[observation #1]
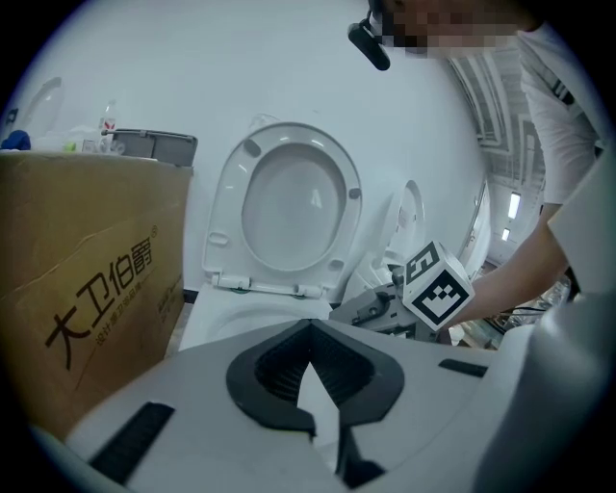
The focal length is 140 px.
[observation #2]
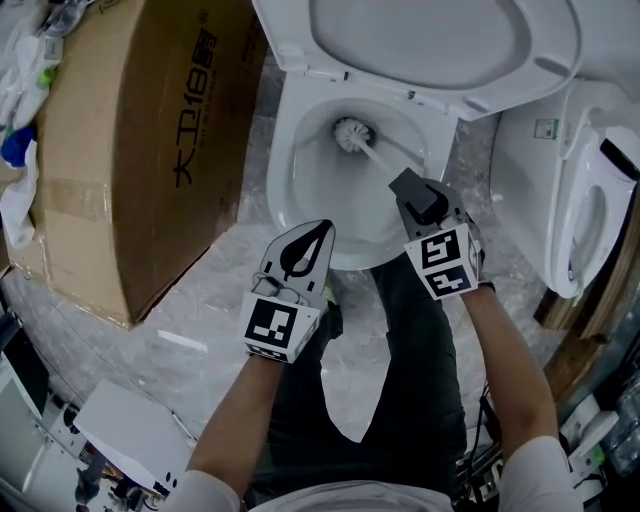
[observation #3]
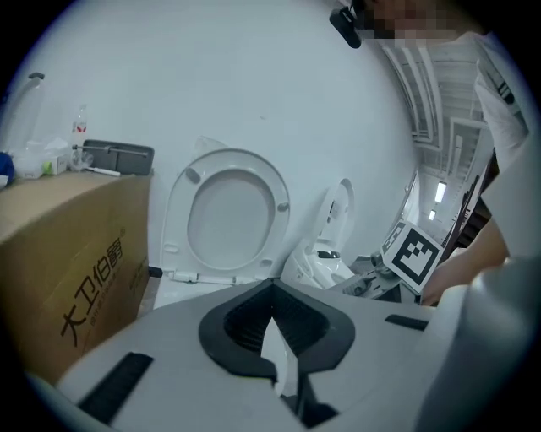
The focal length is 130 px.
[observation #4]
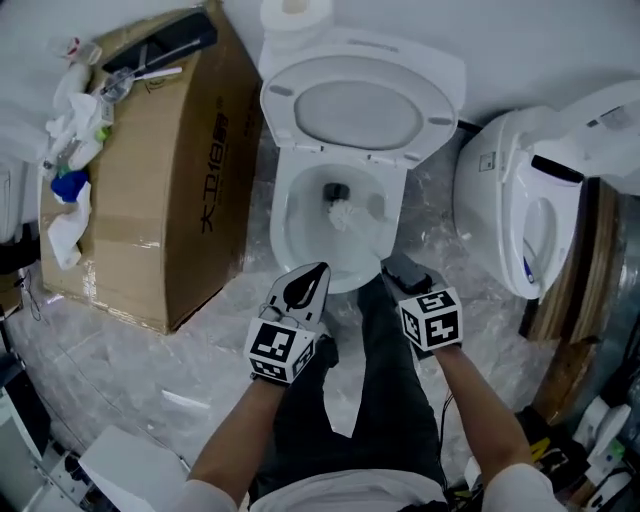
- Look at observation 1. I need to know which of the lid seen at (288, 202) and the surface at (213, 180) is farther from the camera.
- The surface at (213, 180).
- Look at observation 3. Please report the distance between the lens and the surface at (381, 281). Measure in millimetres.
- Approximately 136 mm.
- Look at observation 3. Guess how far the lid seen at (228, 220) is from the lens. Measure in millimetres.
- Approximately 358 mm.
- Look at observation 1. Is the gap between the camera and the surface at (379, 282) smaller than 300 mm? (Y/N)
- N.
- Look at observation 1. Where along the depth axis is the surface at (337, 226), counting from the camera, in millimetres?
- Approximately 379 mm.
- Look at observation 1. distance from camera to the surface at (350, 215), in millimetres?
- Approximately 376 mm.
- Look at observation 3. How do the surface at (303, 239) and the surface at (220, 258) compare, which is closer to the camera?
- The surface at (220, 258).
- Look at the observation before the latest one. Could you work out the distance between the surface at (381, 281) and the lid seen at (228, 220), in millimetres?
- Approximately 365 mm.
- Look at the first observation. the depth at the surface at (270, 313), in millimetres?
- Approximately 364 mm.
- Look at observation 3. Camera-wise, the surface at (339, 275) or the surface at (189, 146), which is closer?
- The surface at (189, 146).
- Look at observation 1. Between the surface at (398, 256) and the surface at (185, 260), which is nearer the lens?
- The surface at (185, 260).
